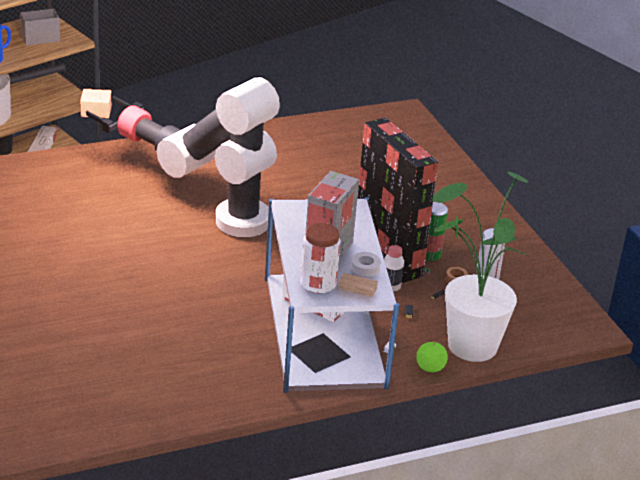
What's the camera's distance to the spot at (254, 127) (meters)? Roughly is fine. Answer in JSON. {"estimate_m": 3.2}
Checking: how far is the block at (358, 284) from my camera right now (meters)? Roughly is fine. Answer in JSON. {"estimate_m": 2.8}
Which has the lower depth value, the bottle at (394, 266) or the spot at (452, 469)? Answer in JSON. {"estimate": "spot at (452, 469)"}
